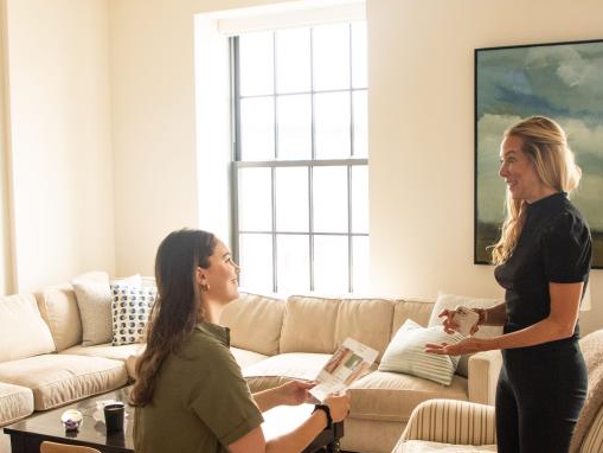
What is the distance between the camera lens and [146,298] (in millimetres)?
5694

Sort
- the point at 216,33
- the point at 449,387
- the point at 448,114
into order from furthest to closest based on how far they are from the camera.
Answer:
the point at 216,33 → the point at 448,114 → the point at 449,387

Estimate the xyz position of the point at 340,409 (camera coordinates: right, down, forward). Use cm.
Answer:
(11, 51, 256)

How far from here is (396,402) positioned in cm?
451

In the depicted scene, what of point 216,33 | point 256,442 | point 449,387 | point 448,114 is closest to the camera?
point 256,442

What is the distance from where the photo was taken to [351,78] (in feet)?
19.9

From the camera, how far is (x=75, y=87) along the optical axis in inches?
248

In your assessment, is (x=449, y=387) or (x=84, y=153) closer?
(x=449, y=387)

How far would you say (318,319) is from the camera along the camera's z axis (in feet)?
17.9

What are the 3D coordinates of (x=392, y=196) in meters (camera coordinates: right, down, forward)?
(0.55, -0.18, 5.64)

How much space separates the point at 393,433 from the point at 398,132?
1.89 metres

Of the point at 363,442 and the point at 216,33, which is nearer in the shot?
the point at 363,442

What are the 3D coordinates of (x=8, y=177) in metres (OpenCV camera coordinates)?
(-1.85, -0.31, 5.76)

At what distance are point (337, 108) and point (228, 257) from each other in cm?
368

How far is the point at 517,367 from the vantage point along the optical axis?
2.82 m

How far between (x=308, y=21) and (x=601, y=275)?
242 cm

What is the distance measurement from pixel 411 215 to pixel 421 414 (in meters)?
2.14

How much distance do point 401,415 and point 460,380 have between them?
39 centimetres

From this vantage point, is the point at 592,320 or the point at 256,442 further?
the point at 592,320

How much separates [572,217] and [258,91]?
394 cm

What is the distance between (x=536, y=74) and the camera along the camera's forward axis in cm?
516

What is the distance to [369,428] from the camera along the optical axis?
4.63 meters

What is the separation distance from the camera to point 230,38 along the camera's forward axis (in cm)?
652
